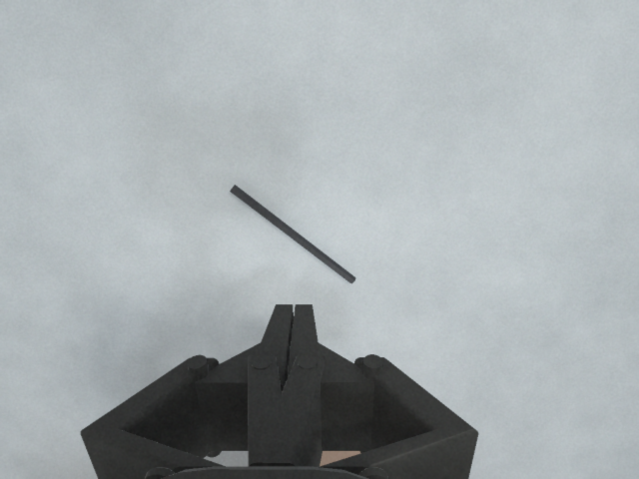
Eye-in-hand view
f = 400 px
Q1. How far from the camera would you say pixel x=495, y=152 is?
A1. 15.2 cm

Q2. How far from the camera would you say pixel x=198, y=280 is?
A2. 17.8 cm

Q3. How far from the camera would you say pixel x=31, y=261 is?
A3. 17.5 cm

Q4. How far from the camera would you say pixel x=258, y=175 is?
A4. 15.8 cm

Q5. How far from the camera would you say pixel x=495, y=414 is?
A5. 20.7 cm

